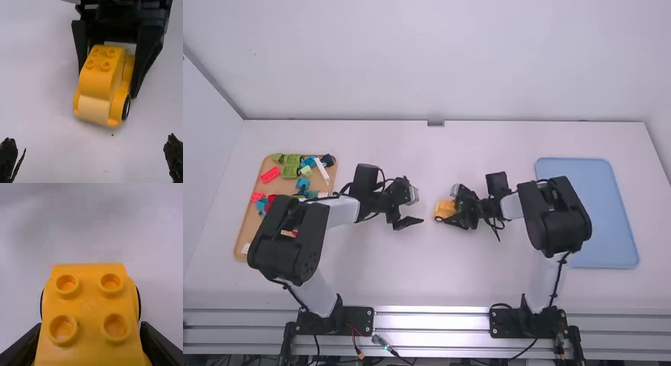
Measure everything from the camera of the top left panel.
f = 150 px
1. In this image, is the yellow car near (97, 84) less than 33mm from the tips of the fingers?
No
